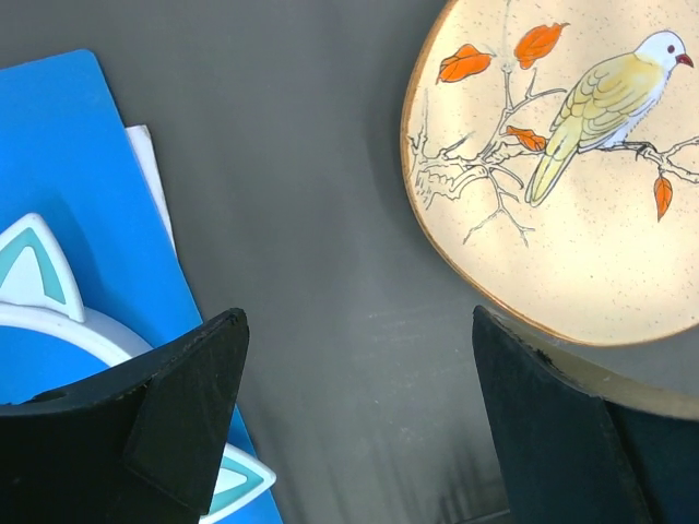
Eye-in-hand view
Query: For this image, determine the depth of the blue folder at pixel x=76, y=164.
Result: 206 millimeters.
Query: What distance is the spot at x=535, y=317 from the camera at?
Result: 205 millimeters.
Query: Depth of the teal cat-ear headphones at pixel x=38, y=269 from the viewer?
Result: 187 millimeters.
Query: Estimate how far from the lens the spot at x=14, y=346 is.
Result: 217 millimeters.
Query: What is the depth value of the cream floral plate at pixel x=590, y=197?
Result: 214 millimeters.
Query: Is the spot at x=310, y=369 out past 100 millimeters from the camera? Reply YES or NO.
Result: YES.
